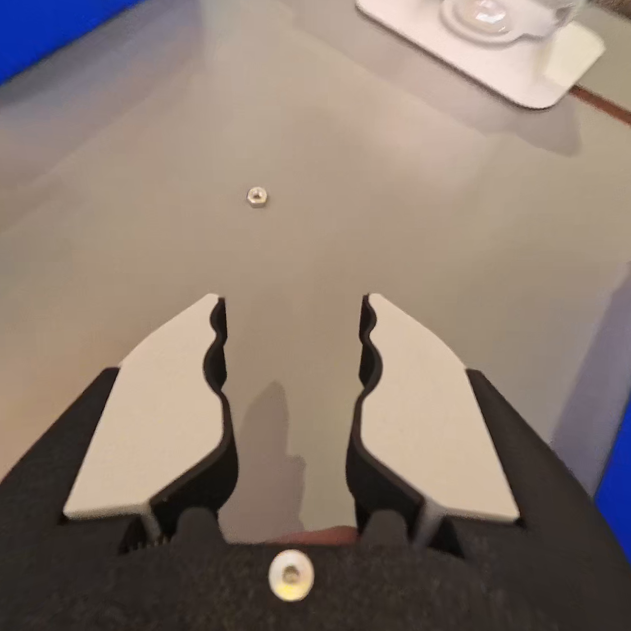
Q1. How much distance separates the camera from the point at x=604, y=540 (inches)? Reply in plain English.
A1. The point at x=604, y=540 has a depth from the camera of 2.3 in.

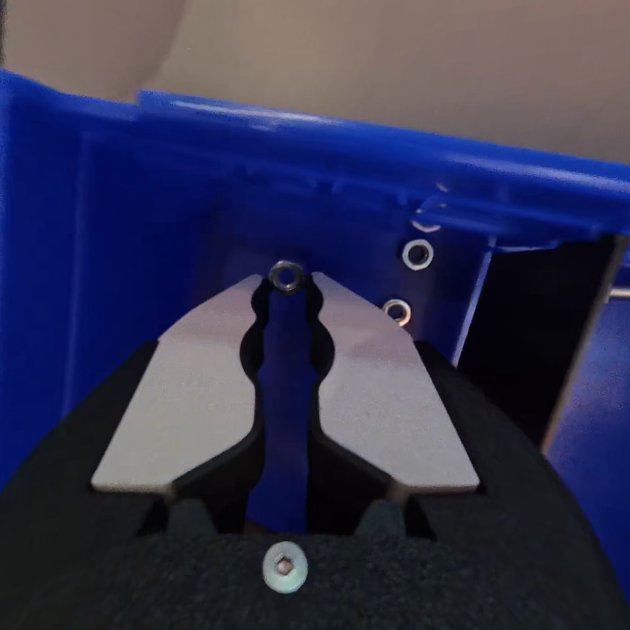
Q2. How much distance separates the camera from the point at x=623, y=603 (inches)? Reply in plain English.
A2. The point at x=623, y=603 has a depth from the camera of 2.1 in.

